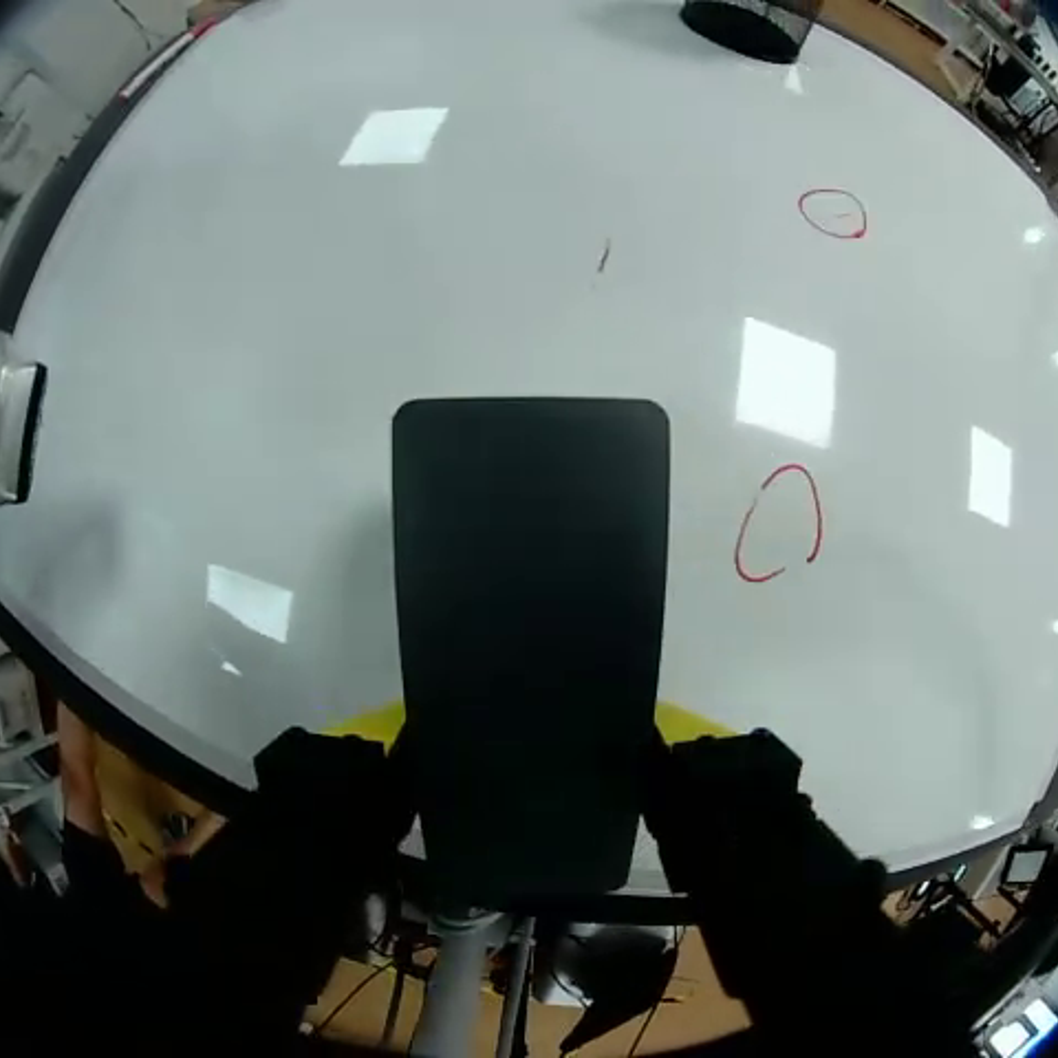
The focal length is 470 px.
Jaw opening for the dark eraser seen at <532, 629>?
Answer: ~4.9cm
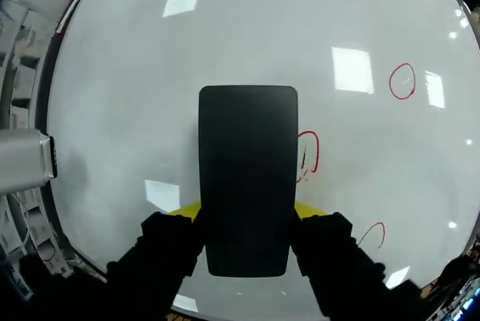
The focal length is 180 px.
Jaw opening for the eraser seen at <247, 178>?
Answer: ~4.8cm
